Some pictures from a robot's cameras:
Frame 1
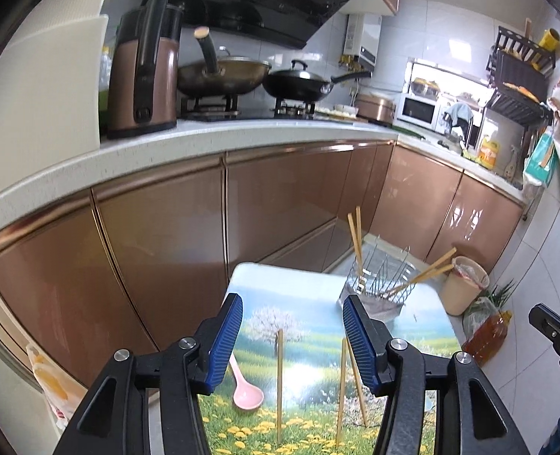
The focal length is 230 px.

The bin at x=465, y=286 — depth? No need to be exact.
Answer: 916 mm
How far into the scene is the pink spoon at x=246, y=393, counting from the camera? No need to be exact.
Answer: 308 mm
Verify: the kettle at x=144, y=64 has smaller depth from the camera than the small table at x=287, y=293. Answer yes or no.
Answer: yes
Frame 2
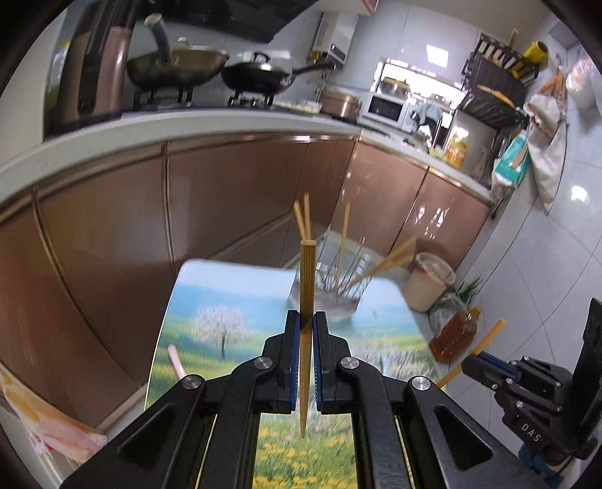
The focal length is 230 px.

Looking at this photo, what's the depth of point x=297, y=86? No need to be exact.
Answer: 1315 mm
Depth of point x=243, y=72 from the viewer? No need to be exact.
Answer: 625 mm
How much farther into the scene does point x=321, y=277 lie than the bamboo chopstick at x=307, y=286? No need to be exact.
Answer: 349 mm
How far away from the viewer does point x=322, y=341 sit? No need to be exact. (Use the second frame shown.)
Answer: 95 mm
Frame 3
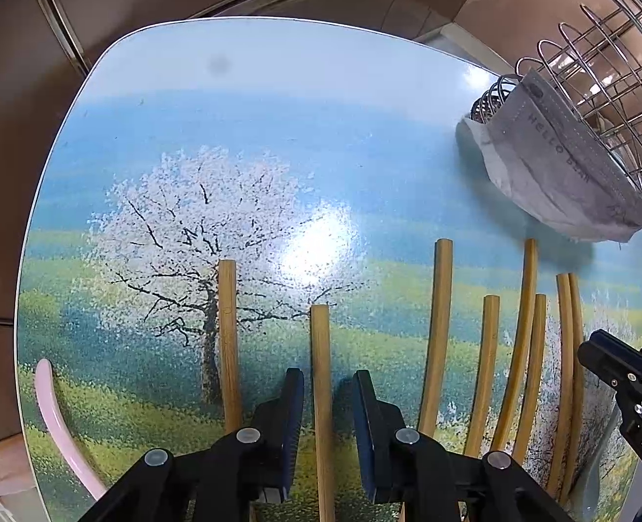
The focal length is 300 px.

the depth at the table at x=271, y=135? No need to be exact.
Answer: 148 mm
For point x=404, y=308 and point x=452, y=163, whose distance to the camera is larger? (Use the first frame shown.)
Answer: point x=452, y=163
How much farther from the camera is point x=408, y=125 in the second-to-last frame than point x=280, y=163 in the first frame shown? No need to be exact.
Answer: 863 mm
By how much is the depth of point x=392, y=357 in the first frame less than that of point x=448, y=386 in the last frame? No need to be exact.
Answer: 67 mm
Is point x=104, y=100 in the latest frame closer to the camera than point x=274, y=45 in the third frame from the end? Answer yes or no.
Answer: yes
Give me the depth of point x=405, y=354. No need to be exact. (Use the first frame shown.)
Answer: 64 mm
